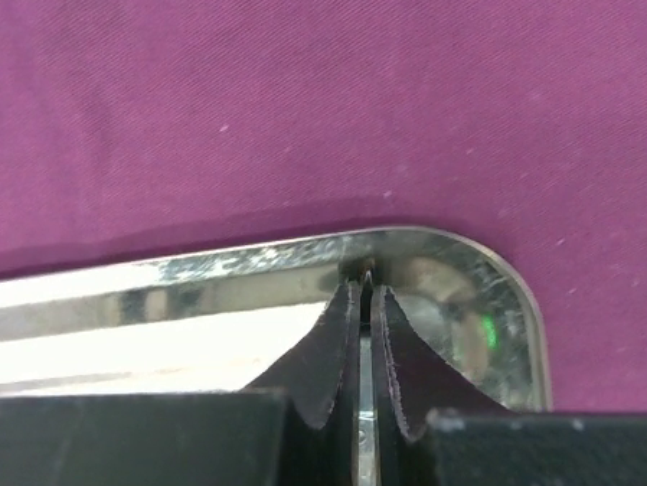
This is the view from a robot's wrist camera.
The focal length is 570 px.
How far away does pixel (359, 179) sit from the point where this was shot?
Around 142 millimeters.
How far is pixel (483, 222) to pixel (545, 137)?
I get 26 millimeters.
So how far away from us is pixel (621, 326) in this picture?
Depth: 142 millimeters.
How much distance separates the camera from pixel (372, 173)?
Pixel (372, 173) sits about 141 millimeters away.
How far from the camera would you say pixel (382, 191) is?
The camera is 142 millimeters from pixel (382, 191).
